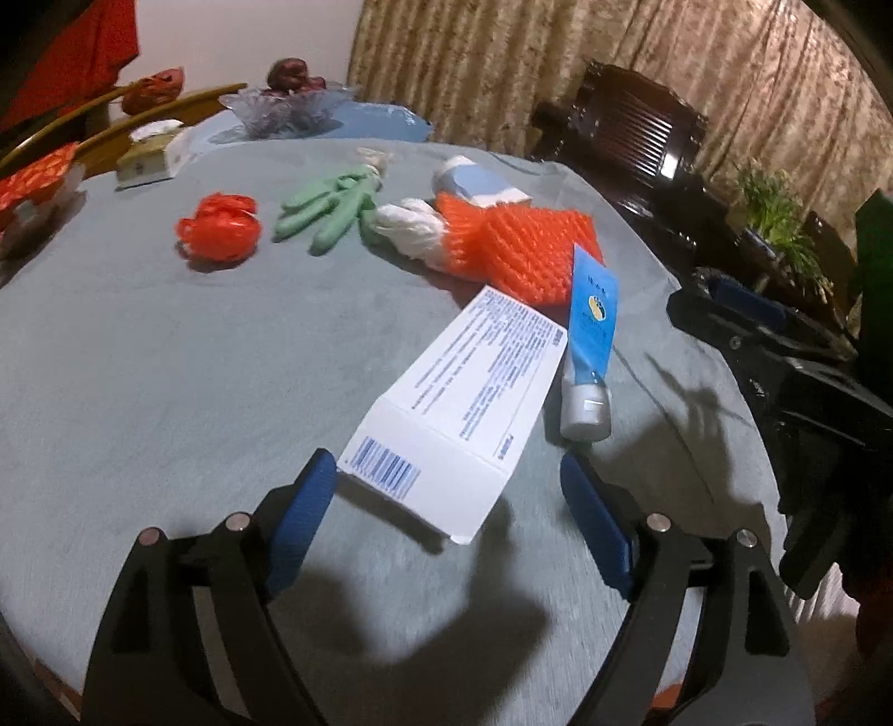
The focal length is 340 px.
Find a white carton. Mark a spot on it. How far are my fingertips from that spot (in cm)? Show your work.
Where the fingertips would meet: at (449, 456), depth ≈ 13.1 cm
White carton: at (462, 391), depth ≈ 13.6 cm
Forward = object depth - fingertip depth = 13.6 - 13.1 = 0.5 cm
Right of the fingertips ≈ 0.5 cm
Down from the fingertips ≈ -2.5 cm
Straight-line distance = √(forward² + right² + down²) = √(0.5² + 0.5² + (-2.5)²) = 2.6 cm
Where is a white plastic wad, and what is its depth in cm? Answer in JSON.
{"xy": [411, 226], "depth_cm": 22.1}
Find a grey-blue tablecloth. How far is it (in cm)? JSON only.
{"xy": [168, 362], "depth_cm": 15.0}
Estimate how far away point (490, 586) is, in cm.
11.9
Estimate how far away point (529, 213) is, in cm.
21.0
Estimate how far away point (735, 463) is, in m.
0.184
